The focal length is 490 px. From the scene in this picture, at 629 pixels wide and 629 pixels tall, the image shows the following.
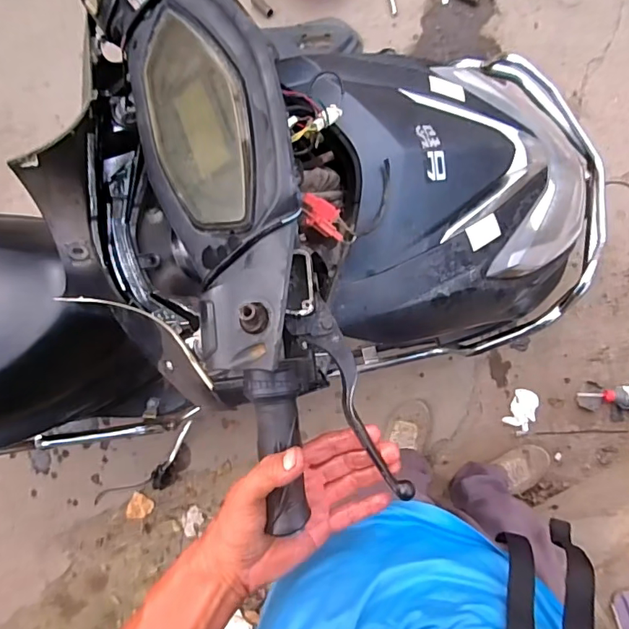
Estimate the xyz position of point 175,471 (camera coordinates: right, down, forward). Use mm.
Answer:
(-402, 458, 1469)

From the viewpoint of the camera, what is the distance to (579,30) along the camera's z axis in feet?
4.318

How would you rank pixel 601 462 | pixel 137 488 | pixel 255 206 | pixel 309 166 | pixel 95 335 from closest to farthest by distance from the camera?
1. pixel 255 206
2. pixel 309 166
3. pixel 95 335
4. pixel 601 462
5. pixel 137 488

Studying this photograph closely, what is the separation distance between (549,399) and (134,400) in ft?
3.432

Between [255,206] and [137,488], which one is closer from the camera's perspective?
[255,206]

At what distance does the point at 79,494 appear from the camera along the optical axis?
153.5cm

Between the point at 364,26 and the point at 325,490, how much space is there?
142.6 cm

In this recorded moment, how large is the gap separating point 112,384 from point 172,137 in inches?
26.67

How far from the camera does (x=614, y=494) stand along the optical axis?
44.84 inches

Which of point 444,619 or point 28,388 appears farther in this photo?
point 28,388

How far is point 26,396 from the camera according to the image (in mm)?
885

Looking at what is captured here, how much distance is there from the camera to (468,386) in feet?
4.394

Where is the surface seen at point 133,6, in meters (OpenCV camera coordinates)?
(-0.157, -0.269, 0.436)

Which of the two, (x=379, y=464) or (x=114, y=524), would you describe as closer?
(x=379, y=464)

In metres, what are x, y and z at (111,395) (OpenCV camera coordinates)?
(-0.398, 0.159, 1.000)

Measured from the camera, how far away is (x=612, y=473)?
1.228 meters

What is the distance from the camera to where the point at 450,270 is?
57.7cm

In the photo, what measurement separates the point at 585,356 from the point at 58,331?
1237 millimetres

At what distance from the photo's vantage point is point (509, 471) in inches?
50.72

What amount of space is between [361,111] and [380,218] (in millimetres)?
127

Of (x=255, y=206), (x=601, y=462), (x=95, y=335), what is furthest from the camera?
(x=601, y=462)

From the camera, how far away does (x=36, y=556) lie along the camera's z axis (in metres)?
1.549

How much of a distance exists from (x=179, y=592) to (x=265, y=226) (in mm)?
285
